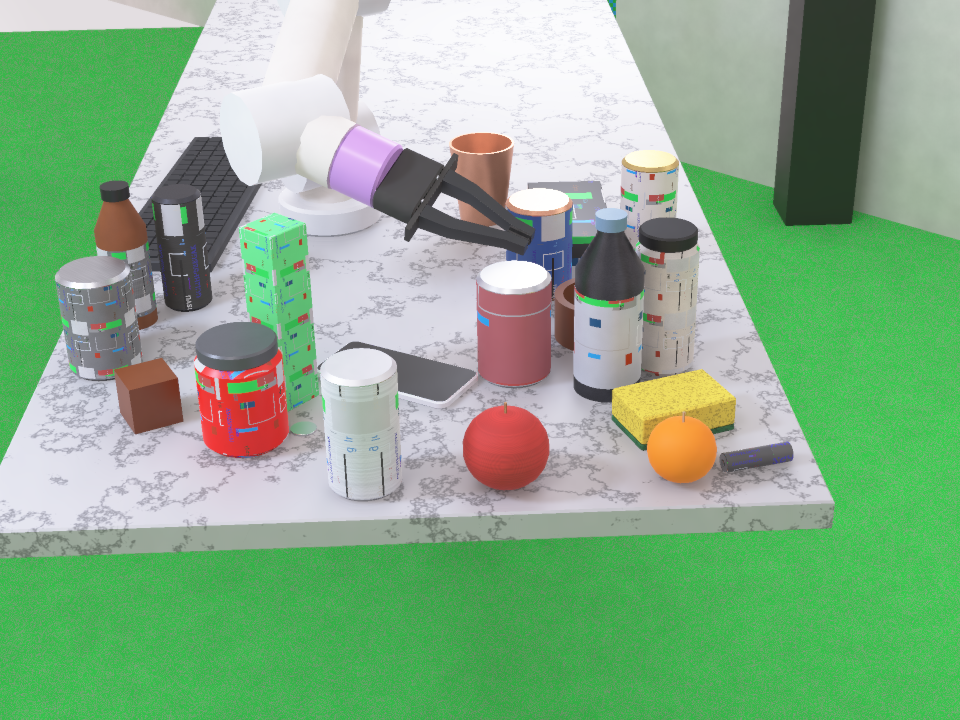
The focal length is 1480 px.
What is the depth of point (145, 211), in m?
1.87
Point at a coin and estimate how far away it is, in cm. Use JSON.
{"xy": [303, 428], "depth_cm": 141.3}
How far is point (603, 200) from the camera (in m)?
1.82
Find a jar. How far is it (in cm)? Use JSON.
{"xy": [668, 294], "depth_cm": 144.7}
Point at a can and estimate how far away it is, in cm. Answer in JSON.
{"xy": [361, 424], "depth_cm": 126.2}
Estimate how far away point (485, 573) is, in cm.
259.5
